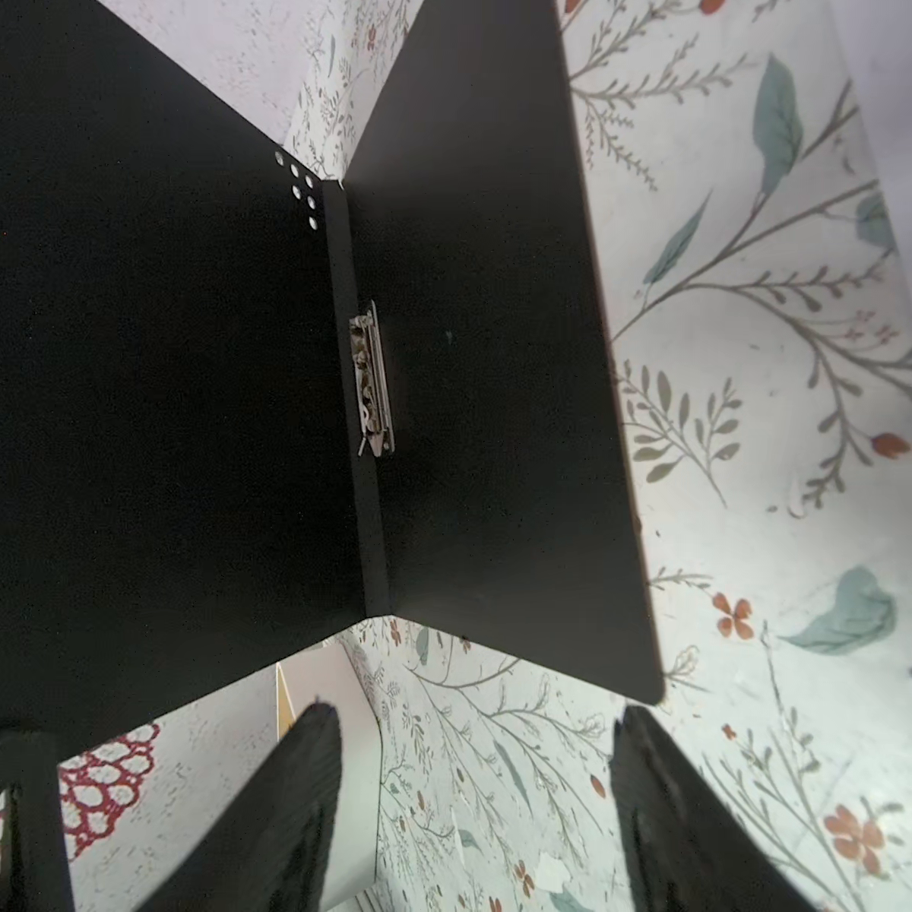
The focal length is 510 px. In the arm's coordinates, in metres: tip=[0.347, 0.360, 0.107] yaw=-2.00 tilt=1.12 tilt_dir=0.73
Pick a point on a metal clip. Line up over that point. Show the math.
Metal clip: pixel (368, 356)
Where the gripper would land: (750, 632)
Error right in the image ~ -0.268 m
Error up in the image ~ 0.082 m
Image right, in the arm's axes = (cos(yaw), sin(yaw)) = (cos(-2.00), sin(-2.00)) = (-0.416, -0.909)
Image up, in the arm's axes = (-sin(yaw), cos(yaw)) = (0.909, -0.416)
Move = error right * image right + error up * image up = -0.268 * (-0.416, -0.909) + 0.082 * (0.909, -0.416) = (0.186, 0.210) m
New position = tip + move = (0.347, 0.360) + (0.186, 0.210) = (0.533, 0.570) m
Length of the move = sqrt(0.186**2 + 0.210**2) = 0.281 m
Lined up already (within 0.02 m)? 0.281 >= 0.02, so no
